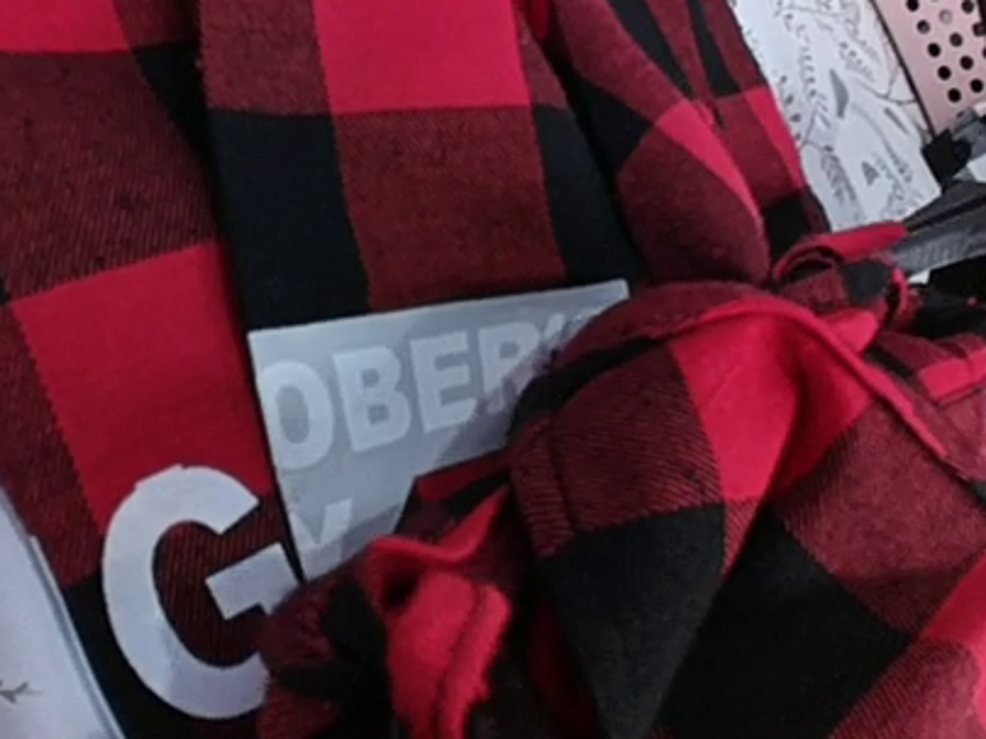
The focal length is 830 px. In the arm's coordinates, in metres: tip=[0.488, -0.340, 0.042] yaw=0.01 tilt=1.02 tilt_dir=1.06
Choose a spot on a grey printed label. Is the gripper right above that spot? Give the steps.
Grey printed label: at (377, 401)
Where the gripper would land: (284, 644)
Error right in the picture ≈ 0.005 m
Error up in the picture ≈ 0.039 m
Picture right, in the arm's axes = (cos(yaw), sin(yaw)) = (cos(0.01), sin(0.01)) = (1.000, 0.010)
Picture up, in the arm's axes = (-sin(yaw), cos(yaw)) = (-0.010, 1.000)
Move = error right × picture right + error up × picture up = 0.005 × (1.000, 0.010) + 0.039 × (-0.010, 1.000) = (0.005, 0.039) m
Target = tip + move = (0.488, -0.340) + (0.005, 0.039) = (0.493, -0.301) m
Length of the move = √(0.005² + 0.039²) = 0.039 m
Lined up (within 0.02 m)? 0.039 ≥ 0.02, so no
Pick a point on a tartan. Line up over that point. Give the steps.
Tartan: at (289, 3)
Where the gripper would land: (284, 644)
Error right in the picture ≈ -0.019 m
Error up in the picture ≈ 0.100 m
Picture right, in the arm's axes = (cos(yaw), sin(yaw)) = (cos(0.01), sin(0.01)) = (1.000, 0.010)
Picture up, in the arm's axes = (-sin(yaw), cos(yaw)) = (-0.010, 1.000)
Move = error right × picture right + error up × picture up = -0.019 × (1.000, 0.010) + 0.100 × (-0.010, 1.000) = (-0.020, 0.100) m
Target = tip + move = (0.488, -0.340) + (-0.020, 0.100) = (0.468, -0.240) m
Length of the move = √((-0.020)² + 0.100²) = 0.102 m
Lined up before the move (within 0.02 m)? 0.102 ≥ 0.02, so no
